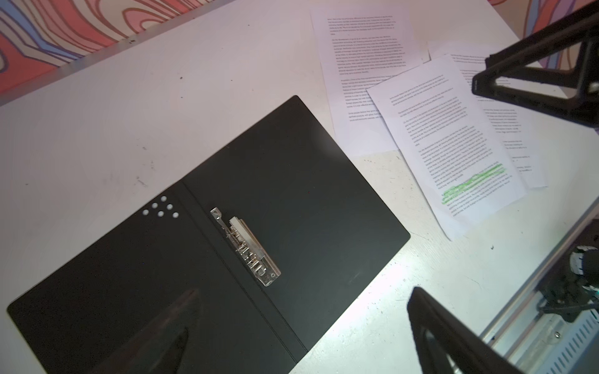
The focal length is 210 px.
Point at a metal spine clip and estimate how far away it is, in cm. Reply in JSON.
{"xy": [250, 251], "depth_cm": 31.4}
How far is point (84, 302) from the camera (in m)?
0.279
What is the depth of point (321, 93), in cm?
38.5
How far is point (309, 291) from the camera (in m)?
0.316
